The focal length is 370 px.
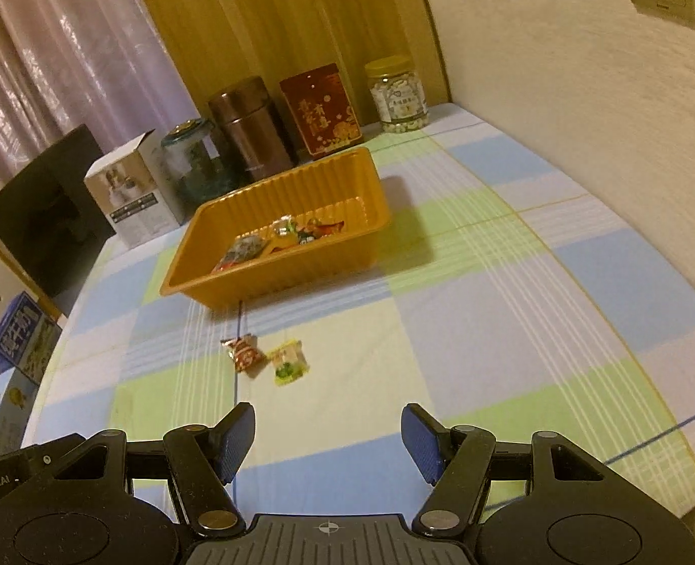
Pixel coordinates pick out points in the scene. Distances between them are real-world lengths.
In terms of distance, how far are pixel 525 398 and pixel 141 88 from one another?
1684 millimetres

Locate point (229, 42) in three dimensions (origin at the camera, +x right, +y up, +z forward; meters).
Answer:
(-0.214, 0.464, 0.592)

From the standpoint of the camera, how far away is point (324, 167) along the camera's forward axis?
517 millimetres

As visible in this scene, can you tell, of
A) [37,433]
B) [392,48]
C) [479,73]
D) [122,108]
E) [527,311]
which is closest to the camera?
[527,311]

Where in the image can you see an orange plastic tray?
(188, 274)

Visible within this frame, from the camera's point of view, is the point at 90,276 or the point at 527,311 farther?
the point at 90,276

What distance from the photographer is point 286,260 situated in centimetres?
38.7

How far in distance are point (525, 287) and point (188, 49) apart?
0.70 meters

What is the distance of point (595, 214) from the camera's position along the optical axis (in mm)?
373

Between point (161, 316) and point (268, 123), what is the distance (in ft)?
1.26

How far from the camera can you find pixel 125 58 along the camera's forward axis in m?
1.16

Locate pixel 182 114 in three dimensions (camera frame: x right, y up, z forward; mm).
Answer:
(-673, 720, 1367)

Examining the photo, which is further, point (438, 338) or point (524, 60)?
point (524, 60)

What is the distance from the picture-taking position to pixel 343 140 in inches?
26.56

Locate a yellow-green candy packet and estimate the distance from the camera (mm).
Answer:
[287,362], 333 mm

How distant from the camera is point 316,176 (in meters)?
0.52

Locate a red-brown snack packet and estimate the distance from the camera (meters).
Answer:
(243, 353), 0.356 meters

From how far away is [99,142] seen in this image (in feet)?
4.42

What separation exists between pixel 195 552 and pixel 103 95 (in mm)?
1756

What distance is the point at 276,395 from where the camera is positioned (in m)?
0.33
